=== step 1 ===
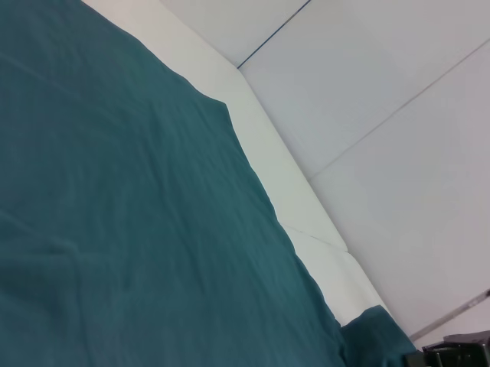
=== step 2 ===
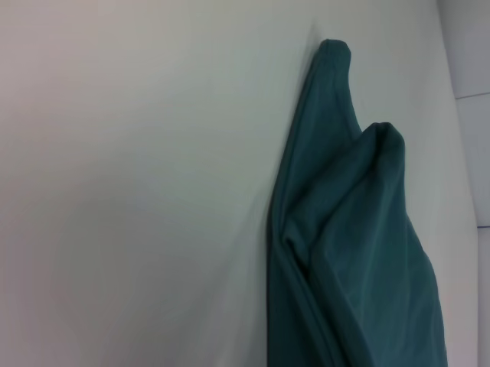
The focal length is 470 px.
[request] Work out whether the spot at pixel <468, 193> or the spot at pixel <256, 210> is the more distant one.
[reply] spot at pixel <468, 193>
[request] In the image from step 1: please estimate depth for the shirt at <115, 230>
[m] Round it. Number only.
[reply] 0.36
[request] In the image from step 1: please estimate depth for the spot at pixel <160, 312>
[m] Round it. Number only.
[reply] 0.34
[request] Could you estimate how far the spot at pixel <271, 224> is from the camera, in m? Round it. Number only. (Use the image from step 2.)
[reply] 0.21
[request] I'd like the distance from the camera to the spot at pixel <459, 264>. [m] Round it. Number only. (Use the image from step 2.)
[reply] 0.79
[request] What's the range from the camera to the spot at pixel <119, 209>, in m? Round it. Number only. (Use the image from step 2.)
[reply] 0.13
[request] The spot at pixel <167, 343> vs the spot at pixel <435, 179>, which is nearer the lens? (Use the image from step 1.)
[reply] spot at pixel <167, 343>
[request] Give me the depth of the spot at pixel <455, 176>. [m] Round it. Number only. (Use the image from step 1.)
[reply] 0.84
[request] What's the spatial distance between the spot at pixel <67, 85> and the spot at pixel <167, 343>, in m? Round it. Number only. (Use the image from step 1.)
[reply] 0.26
